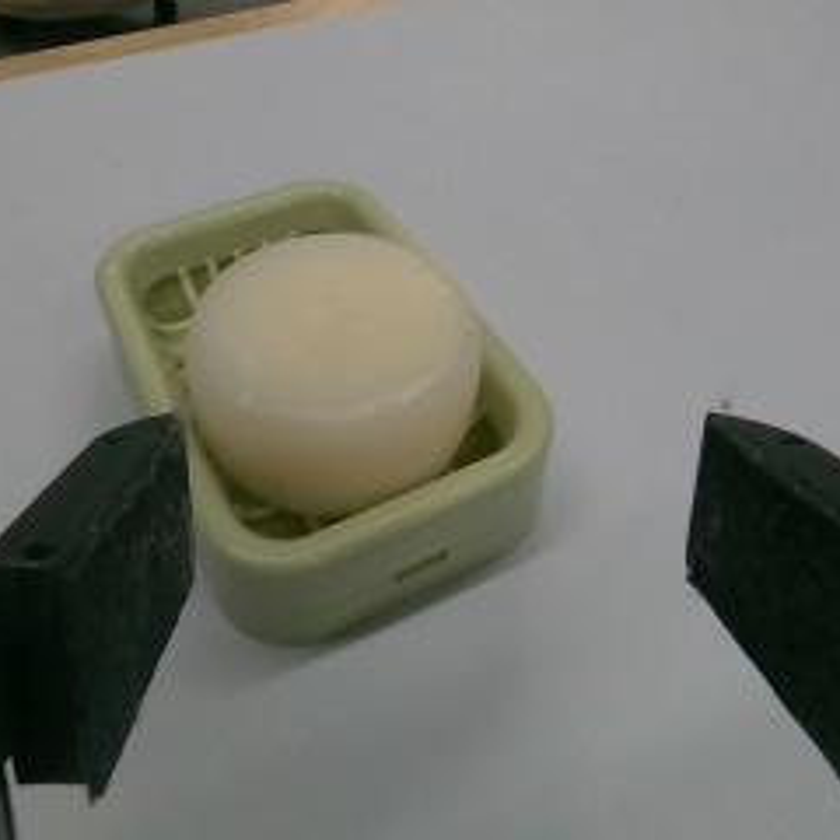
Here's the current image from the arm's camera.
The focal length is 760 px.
How much is the width of the round cream soap bar at pixel x=337, y=372 (millimetres)? Answer in JSON.
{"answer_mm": 64}
camera to the round cream soap bar at pixel x=337, y=372 distance pls
(in millimetres) Answer in JSON.
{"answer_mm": 157}
What's the range from the camera to the pale green slatted soap dish at pixel x=355, y=565 (millimetres)? Answer in JSON.
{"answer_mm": 158}
